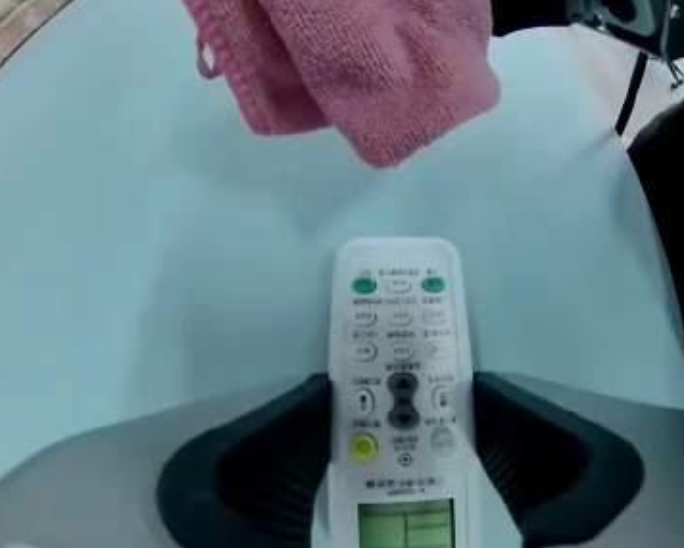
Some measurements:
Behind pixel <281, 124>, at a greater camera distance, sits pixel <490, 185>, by 2.5 inches.
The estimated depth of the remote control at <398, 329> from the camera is 3.7 inches.
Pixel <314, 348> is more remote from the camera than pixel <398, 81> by 2.2 inches.
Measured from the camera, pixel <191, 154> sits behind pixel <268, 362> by 1.3 inches.
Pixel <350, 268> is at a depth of 4.0 inches.
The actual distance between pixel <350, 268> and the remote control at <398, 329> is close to 1.0 inches.
